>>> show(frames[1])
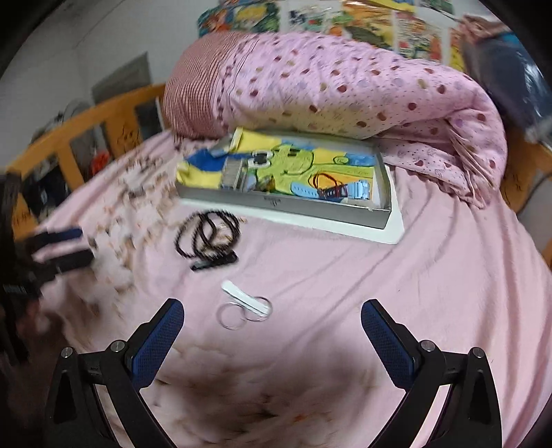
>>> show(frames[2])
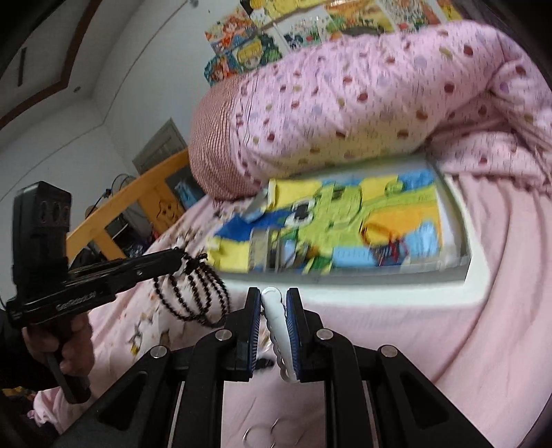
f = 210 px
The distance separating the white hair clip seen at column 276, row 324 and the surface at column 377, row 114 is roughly 29.3 centimeters.
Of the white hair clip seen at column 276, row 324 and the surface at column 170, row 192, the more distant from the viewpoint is the surface at column 170, row 192.
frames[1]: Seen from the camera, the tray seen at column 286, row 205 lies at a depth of 28.9 centimeters.
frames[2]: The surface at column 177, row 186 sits 166.9 centimeters from the camera.
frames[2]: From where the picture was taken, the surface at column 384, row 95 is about 20.6 centimeters away.
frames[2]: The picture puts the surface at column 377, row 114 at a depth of 23.3 centimeters.
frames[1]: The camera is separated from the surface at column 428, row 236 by 23.2 centimeters.
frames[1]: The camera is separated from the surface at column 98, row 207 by 34.5 centimeters.
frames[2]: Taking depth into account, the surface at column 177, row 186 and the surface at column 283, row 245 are 169.0 centimeters apart.
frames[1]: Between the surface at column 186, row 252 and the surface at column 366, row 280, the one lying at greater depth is the surface at column 186, row 252.
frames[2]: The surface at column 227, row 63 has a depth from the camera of 86.3 centimeters.
